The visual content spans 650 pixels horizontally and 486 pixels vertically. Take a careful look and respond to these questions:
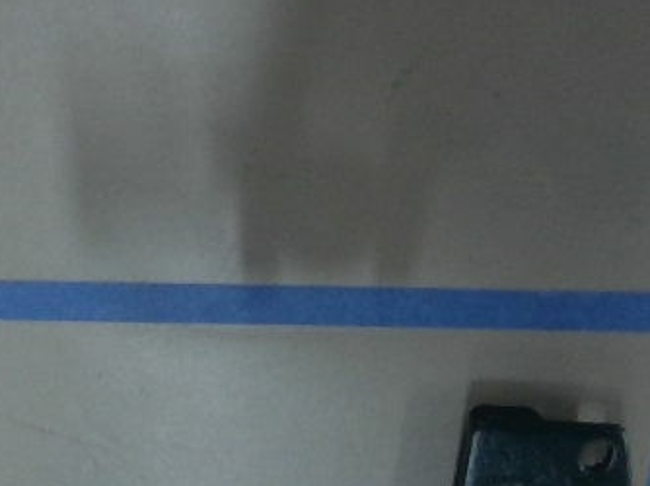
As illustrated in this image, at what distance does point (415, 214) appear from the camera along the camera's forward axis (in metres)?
0.197

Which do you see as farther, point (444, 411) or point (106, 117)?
point (444, 411)

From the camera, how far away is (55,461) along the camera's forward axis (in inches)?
8.42

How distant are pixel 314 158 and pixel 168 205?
0.033m

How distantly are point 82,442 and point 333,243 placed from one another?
7.8 centimetres

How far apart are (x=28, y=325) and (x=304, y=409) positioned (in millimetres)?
67

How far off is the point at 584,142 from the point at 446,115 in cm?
2.9

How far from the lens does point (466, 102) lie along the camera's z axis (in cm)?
18.8

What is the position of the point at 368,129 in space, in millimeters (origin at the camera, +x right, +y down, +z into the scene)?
(9, -23, 189)

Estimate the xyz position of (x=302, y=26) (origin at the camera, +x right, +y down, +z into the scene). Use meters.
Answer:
(-0.005, -0.043, 0.181)

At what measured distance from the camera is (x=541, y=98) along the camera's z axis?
18.9 cm

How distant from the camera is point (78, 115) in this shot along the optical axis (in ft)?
0.603

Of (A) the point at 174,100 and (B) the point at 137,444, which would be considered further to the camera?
(B) the point at 137,444

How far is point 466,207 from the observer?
19.7cm

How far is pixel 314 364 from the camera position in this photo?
0.682 ft

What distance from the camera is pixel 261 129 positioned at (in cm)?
18.8

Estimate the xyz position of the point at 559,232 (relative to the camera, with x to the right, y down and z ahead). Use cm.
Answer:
(5.0, -0.2, 20.0)

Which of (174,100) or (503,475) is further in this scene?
(503,475)

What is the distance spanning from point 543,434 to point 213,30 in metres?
0.114

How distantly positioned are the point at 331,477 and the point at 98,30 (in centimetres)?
11.8

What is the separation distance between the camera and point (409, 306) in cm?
20.4
